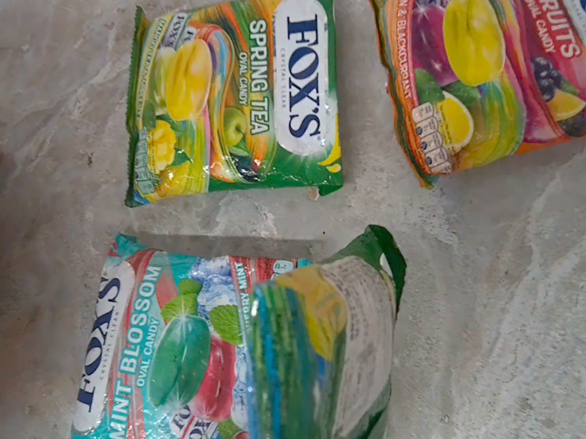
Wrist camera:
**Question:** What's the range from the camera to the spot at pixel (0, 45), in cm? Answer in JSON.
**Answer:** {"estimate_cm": 39.3}

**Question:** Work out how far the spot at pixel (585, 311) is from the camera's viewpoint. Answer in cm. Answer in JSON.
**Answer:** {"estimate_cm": 23.6}

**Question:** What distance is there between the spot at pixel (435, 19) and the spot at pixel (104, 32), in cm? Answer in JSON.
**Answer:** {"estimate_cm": 25.9}

